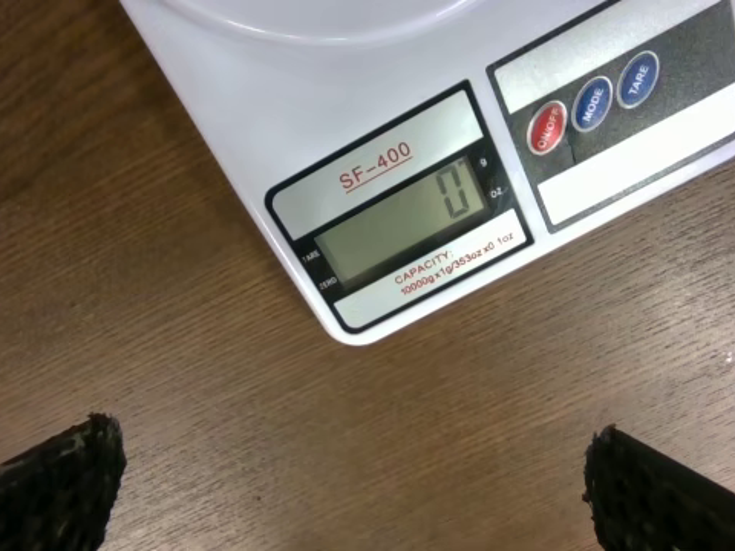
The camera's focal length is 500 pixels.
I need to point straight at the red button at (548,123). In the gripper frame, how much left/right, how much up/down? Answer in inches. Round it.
Right: 2 inches and up: 2 inches

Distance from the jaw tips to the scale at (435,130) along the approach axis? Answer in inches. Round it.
3 inches

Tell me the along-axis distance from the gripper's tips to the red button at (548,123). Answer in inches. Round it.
3 inches

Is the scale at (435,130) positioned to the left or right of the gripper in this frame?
Right

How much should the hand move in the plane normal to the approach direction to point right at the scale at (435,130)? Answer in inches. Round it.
Right: 1 inch and up: 2 inches

